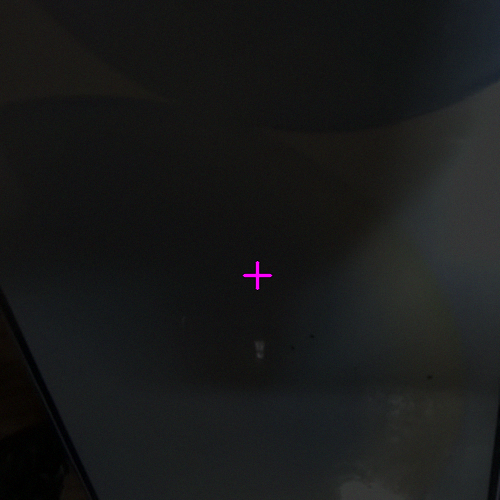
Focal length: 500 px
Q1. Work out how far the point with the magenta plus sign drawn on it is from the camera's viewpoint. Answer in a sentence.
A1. That's 6.9 cm.

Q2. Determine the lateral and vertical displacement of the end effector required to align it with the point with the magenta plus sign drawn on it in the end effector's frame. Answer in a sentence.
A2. Move the gripper 0.5 cm left and 4.2 cm up.

